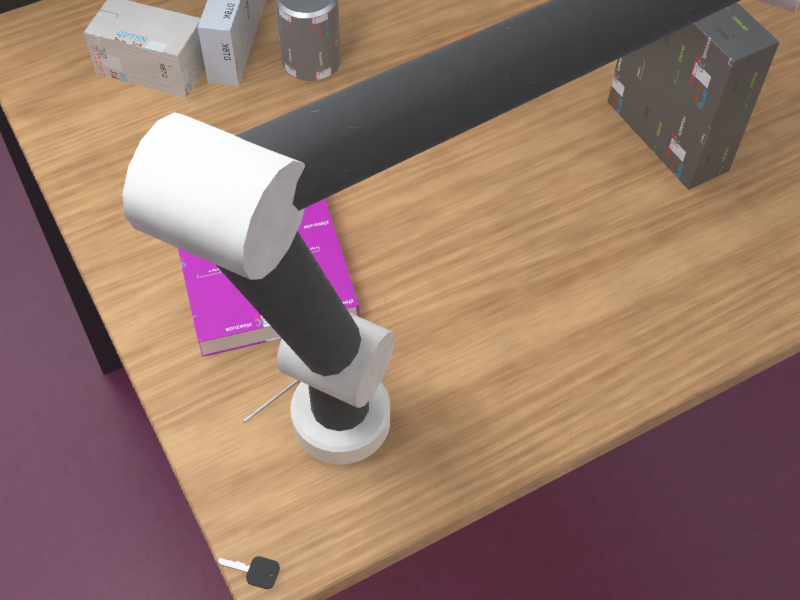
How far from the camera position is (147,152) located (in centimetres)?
62.1

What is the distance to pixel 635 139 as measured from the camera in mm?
1322

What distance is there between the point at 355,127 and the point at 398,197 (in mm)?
608

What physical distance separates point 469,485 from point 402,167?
1.345 ft

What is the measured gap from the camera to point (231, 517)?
3.433 ft

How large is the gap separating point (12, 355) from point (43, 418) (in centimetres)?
16.5

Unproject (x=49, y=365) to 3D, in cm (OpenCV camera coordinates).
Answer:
(-69.0, 12.9, 216.6)

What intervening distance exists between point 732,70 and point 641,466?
1.09m

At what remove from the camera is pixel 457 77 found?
69.6 cm

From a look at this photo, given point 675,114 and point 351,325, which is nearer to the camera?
point 351,325

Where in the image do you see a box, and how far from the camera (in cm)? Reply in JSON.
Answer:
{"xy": [146, 46], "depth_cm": 130.3}

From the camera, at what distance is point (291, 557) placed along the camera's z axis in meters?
1.02

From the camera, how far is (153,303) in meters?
1.18

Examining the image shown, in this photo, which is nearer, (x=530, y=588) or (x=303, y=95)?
(x=303, y=95)

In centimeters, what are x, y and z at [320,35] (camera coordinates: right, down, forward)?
(-9.5, -31.4, 130.8)

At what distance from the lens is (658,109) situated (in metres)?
1.26

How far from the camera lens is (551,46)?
72.9 centimetres

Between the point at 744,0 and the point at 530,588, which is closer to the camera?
the point at 744,0
